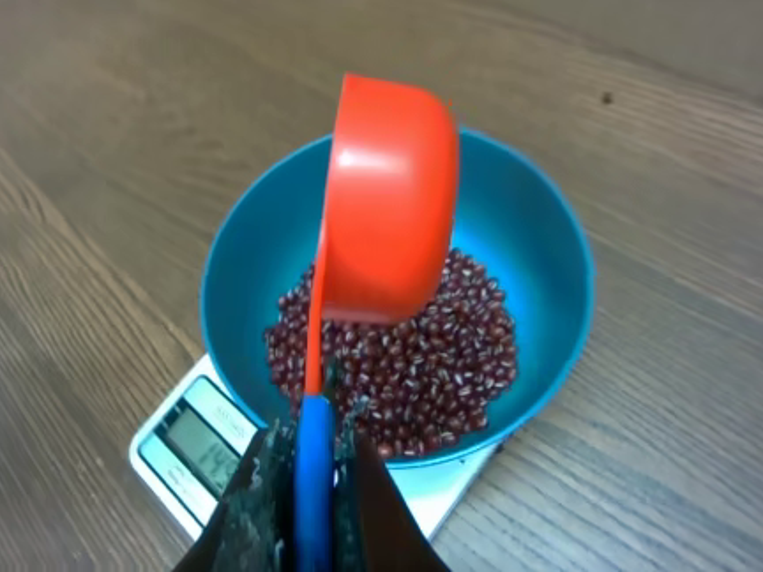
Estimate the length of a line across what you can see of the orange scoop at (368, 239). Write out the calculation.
Physical span ≈ 3.0 cm
Endpoints: (319, 233), (447, 250)
Span in pixels = √((447 − 319)² + (250 − 233)²) = 129 px
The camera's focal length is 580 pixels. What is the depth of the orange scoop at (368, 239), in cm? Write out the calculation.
Distance = focal length × physical span / span in pixels = 580 × 3.0 / 129 = 13.5 cm
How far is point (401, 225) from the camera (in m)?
0.12
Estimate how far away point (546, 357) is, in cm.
25.5
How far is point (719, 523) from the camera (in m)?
0.27
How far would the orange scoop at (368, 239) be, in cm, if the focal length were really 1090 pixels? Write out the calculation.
Distance = focal length × physical span / span in pixels = 1090 × 3.0 / 129 = 25.3 cm
